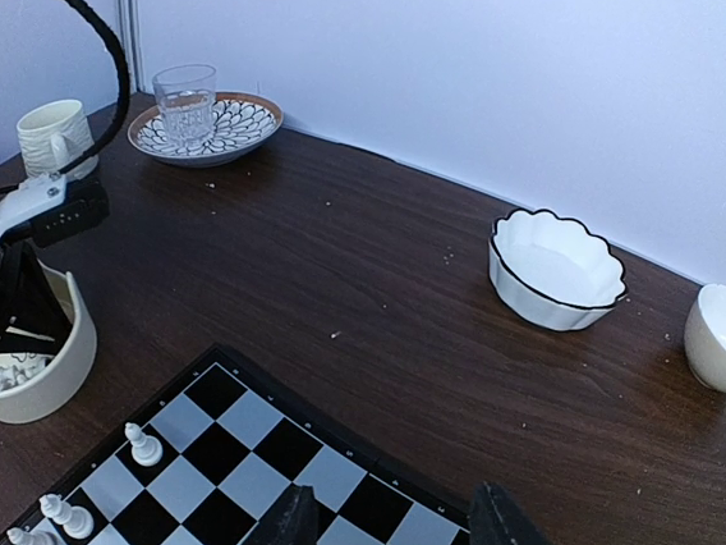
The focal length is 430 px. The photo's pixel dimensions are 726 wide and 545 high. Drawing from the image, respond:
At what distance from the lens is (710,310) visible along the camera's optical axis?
1.101 ft

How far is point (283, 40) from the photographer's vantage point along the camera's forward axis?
21.64 inches

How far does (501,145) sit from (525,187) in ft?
0.21

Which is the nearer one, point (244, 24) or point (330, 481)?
point (330, 481)

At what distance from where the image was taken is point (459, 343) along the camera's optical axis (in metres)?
0.34

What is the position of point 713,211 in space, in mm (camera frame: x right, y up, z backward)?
(433, 77, -411)

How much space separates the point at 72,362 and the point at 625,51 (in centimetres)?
59.0

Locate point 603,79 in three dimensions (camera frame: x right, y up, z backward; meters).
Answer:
(0.267, 0.217, -0.401)

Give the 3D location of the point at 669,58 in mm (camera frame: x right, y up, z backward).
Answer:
(329, 235, -349)

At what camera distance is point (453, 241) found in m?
0.44

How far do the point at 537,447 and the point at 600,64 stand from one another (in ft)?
1.31

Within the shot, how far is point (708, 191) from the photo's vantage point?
0.40 meters

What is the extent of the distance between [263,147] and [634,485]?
1.806ft

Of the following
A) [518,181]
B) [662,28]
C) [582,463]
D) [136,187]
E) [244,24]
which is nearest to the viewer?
[582,463]

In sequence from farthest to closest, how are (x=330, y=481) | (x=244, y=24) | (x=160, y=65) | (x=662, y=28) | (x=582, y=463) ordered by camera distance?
1. (x=160, y=65)
2. (x=244, y=24)
3. (x=662, y=28)
4. (x=582, y=463)
5. (x=330, y=481)

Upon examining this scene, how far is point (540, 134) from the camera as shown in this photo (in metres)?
0.47

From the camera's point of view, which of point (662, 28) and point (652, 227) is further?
point (652, 227)

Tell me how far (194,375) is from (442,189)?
0.36 m

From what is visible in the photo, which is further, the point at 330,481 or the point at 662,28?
the point at 662,28

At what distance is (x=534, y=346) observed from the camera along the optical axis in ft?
1.13

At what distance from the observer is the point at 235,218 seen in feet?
1.42

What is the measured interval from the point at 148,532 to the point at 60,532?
0.06m

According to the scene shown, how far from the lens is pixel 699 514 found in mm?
226
